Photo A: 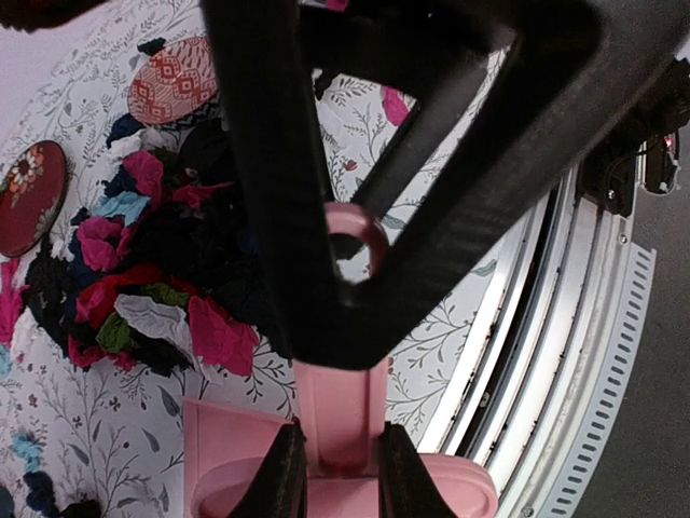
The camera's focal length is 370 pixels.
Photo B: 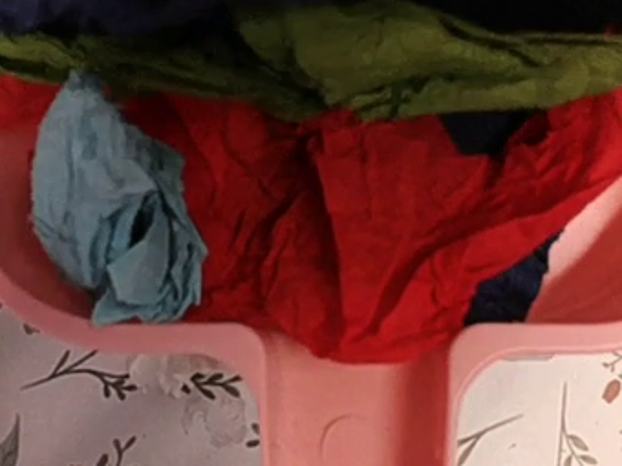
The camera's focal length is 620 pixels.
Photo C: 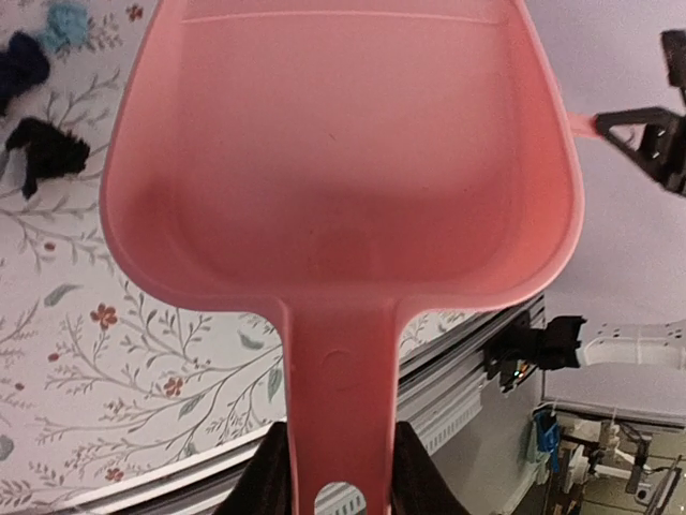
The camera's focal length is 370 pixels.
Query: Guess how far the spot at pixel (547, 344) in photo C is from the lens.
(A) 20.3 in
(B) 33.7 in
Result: A
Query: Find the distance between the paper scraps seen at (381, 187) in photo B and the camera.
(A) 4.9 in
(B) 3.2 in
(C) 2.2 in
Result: B
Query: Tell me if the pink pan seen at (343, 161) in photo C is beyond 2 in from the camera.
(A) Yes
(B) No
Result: A
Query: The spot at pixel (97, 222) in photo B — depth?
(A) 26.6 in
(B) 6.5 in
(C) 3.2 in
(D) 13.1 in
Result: C
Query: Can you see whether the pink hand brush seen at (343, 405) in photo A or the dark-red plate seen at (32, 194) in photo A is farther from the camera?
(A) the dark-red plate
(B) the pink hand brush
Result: A
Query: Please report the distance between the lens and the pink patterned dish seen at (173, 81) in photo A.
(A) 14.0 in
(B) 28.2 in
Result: A
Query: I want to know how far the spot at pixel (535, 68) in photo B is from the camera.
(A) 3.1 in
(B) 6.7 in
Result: A
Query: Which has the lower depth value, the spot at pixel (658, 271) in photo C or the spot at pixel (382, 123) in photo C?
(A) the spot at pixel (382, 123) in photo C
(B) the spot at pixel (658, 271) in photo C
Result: A
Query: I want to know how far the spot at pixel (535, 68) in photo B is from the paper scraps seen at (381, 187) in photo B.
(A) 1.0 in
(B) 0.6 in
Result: A
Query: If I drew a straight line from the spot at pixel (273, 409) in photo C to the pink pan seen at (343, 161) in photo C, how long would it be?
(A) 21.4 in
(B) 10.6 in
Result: B
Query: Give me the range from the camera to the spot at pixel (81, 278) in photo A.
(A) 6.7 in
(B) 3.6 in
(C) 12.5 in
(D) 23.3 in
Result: C
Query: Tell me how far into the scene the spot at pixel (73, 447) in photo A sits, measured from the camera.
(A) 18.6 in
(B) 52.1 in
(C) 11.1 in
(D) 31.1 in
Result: C
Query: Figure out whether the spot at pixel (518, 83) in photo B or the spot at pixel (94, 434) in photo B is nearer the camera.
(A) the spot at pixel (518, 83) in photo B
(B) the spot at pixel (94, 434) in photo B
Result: A
